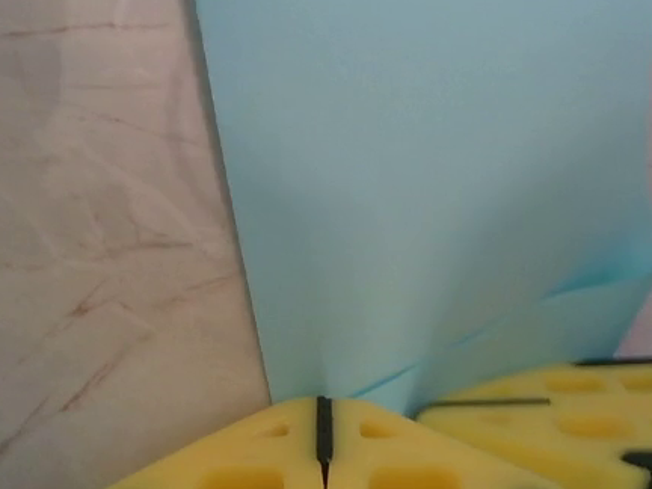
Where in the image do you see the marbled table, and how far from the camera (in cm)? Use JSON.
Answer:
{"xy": [12, 222], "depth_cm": 6.4}

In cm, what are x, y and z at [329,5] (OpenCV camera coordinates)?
(0.0, -3.2, 7.7)

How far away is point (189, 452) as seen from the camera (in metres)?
0.074

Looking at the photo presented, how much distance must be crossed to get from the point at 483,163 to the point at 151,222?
0.058 m

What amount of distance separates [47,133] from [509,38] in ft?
0.239

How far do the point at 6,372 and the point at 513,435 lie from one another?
70mm

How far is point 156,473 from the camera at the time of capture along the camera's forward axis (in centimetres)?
6.9

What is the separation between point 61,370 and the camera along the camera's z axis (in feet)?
0.233

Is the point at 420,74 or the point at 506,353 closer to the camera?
the point at 420,74

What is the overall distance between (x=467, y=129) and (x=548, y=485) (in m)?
0.055

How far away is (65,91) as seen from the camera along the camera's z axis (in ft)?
0.205

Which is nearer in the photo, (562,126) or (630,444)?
(630,444)

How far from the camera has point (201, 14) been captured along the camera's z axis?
0.068 meters

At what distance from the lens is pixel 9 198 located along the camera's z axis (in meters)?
0.063

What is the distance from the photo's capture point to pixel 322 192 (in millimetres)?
84

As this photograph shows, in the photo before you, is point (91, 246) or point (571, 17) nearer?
point (91, 246)

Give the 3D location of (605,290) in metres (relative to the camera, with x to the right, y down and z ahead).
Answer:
(0.062, 0.010, 0.131)

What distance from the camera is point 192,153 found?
0.238 feet
